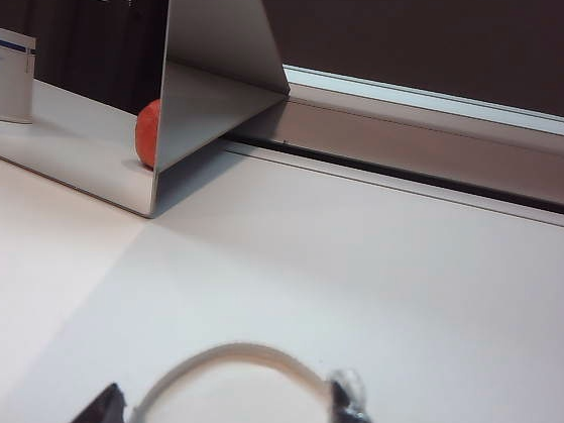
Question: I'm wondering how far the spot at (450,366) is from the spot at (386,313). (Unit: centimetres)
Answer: 4.0cm

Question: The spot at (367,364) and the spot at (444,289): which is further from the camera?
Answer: the spot at (444,289)

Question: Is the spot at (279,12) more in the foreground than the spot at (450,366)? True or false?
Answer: false

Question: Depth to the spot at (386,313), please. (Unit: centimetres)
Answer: 25.1cm

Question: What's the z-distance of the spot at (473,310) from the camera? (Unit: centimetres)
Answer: 26.0cm

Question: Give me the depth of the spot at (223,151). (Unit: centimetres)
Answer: 36.2cm

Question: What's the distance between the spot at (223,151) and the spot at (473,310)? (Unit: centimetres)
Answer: 21.0cm

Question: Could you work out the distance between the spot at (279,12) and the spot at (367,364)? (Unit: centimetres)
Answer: 33.7cm

